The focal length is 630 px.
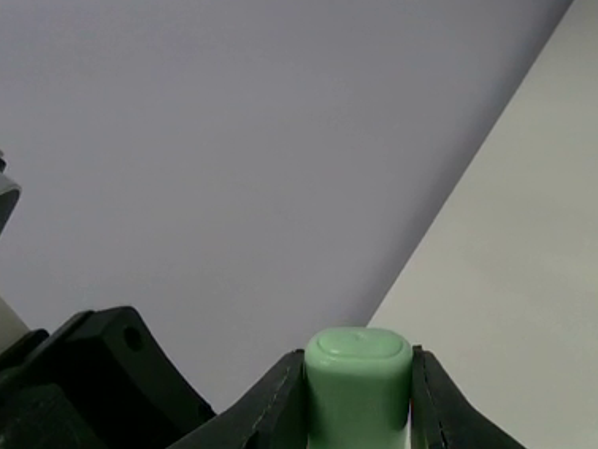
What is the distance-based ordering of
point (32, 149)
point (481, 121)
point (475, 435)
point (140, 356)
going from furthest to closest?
point (481, 121), point (32, 149), point (140, 356), point (475, 435)

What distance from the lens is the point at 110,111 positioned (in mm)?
540

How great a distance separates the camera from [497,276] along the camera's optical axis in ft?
1.673

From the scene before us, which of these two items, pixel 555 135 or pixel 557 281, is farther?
pixel 555 135

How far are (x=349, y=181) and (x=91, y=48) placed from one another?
9.96 inches

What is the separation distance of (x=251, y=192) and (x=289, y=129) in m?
0.068

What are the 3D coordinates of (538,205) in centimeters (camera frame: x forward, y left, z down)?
(51.9, -20.5, -1.7)

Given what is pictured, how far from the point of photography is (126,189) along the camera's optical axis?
554mm

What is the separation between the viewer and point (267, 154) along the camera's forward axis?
0.594 m

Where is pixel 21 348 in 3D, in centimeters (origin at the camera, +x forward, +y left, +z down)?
(17.2, 7.2, 3.3)

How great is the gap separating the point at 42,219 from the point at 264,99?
0.694 feet

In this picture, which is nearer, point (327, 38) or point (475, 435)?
point (475, 435)

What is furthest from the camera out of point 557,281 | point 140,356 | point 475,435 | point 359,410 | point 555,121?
point 555,121

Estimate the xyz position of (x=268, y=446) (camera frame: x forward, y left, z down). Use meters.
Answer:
(0.090, 0.004, 0.032)

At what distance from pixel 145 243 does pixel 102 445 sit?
1.388ft

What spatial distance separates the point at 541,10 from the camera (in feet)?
2.226

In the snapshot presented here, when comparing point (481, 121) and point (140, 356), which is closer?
point (140, 356)

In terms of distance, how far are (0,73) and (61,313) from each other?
0.192 m

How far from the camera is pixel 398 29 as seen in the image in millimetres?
621

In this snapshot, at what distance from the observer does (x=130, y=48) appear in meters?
0.537

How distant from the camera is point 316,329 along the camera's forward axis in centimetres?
64.5

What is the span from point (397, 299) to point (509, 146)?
0.184 metres

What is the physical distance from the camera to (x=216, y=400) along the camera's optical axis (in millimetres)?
617
